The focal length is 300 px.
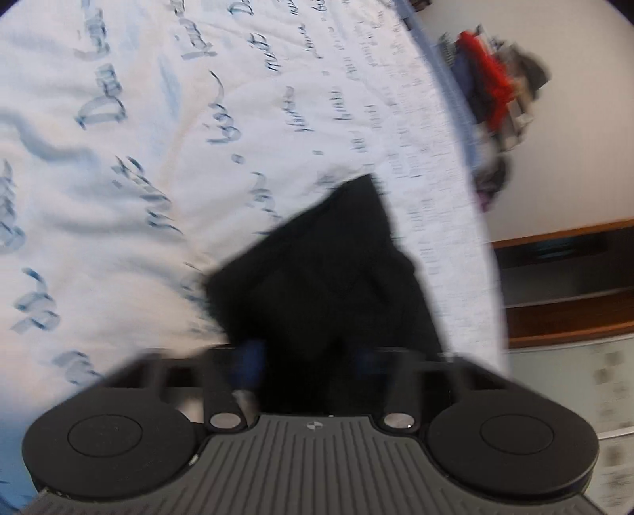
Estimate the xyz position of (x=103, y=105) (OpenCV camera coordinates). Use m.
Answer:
(-0.094, -0.071, 0.092)

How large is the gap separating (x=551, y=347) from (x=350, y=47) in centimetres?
186.7

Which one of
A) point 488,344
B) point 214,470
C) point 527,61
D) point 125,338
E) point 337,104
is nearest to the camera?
point 214,470

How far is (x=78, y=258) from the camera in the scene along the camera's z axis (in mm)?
83

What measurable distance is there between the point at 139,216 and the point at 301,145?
123 mm

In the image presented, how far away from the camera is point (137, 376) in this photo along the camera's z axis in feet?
0.245

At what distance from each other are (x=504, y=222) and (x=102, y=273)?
274.7cm

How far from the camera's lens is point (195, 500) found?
0.040m

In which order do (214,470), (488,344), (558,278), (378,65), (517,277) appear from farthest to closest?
(517,277) → (558,278) → (488,344) → (378,65) → (214,470)

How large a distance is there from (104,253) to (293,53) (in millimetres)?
211

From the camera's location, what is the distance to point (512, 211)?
2.101 metres

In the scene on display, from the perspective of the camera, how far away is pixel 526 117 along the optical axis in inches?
58.14

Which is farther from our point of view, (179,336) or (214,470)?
(179,336)

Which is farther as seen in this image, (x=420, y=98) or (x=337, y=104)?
(x=420, y=98)

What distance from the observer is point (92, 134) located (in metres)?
0.089

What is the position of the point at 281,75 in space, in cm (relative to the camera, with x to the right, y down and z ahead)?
(-2.4, -14.1, 18.6)

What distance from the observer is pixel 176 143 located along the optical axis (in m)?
0.122

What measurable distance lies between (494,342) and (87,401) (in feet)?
2.833

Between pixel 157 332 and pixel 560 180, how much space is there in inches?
108.13

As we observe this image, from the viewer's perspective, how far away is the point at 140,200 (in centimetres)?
10.7

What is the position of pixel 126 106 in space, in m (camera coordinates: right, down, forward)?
(-0.086, -0.073, 0.101)

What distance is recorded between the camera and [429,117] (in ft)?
1.585
